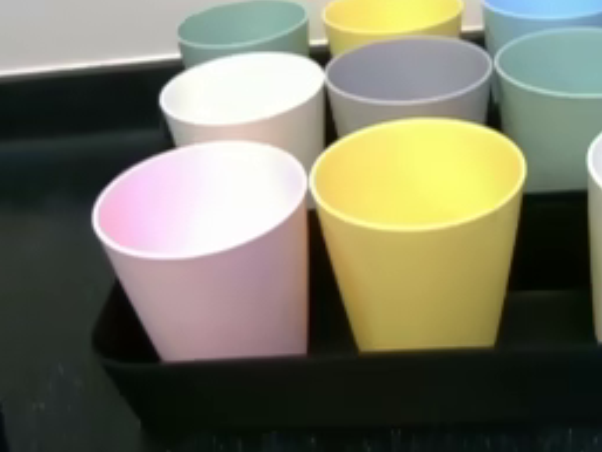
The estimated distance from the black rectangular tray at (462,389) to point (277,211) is 4in.
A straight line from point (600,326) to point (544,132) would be 3in long.
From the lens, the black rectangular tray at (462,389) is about 11in away.
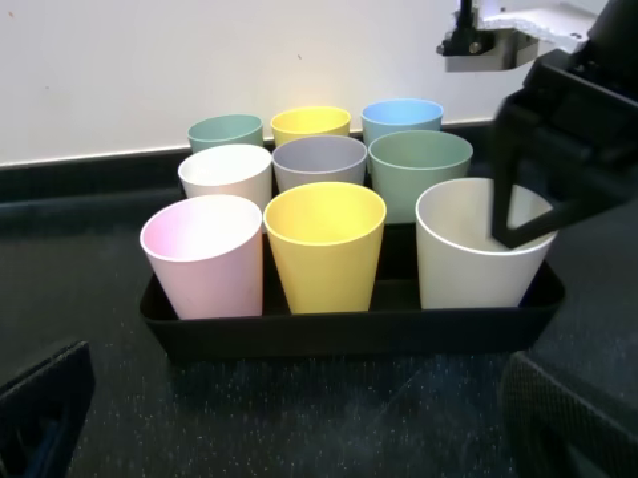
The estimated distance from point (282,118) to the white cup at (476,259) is 10in.
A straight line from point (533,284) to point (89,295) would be 13in long.
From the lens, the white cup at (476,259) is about 10in away.
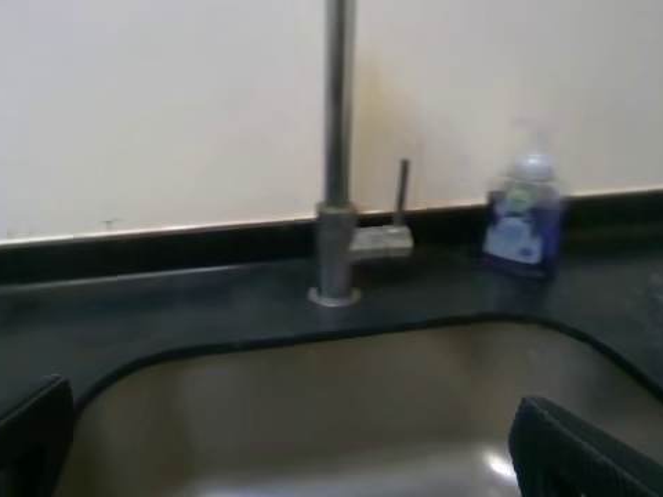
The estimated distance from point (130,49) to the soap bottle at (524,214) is 16in.
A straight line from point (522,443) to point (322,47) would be 16in long.
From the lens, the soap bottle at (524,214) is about 18in away.
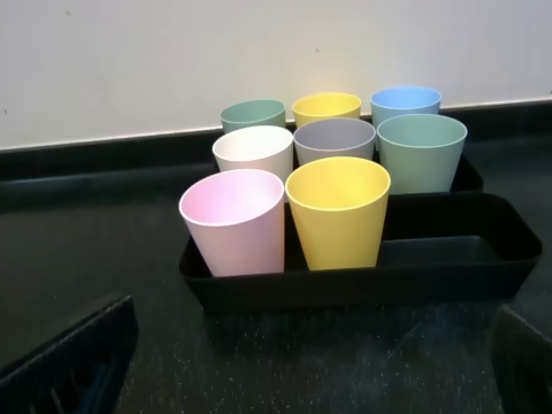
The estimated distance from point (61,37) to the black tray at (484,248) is 20in.
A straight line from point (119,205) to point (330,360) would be 13in long.
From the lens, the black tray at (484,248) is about 12in away.
